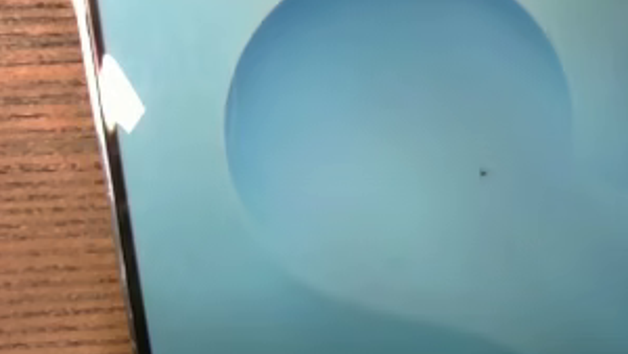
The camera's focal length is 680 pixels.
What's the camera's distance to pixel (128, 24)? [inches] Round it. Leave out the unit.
3
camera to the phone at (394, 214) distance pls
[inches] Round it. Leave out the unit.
3
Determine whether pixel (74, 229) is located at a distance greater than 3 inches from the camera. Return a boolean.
true
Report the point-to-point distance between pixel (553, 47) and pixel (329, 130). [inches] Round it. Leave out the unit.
1
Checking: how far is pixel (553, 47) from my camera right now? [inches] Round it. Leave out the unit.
3
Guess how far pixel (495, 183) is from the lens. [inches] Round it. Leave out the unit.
3
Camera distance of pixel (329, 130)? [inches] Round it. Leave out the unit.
3
